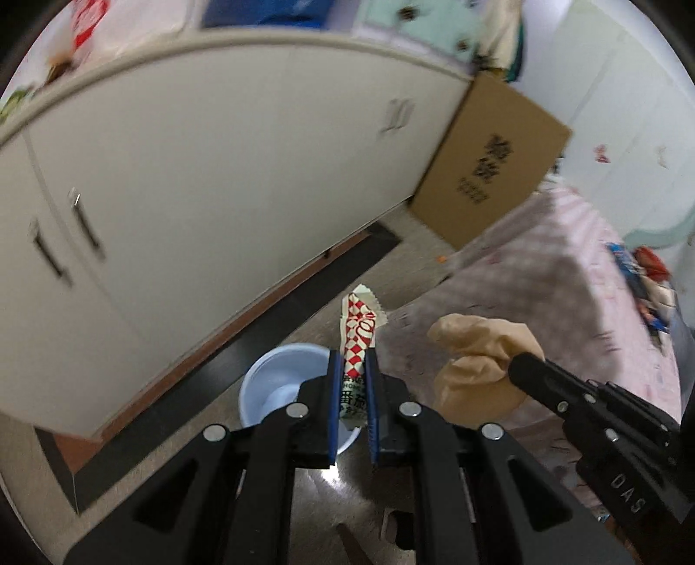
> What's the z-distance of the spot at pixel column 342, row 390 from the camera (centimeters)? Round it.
11 centimeters.
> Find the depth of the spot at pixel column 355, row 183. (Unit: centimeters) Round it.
75 centimeters.
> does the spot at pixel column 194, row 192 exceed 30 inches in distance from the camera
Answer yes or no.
No.
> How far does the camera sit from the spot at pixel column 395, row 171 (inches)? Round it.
35 inches.
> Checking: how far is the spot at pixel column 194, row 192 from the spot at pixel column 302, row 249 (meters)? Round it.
0.46 meters.
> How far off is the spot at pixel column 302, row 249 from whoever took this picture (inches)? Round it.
31 inches.
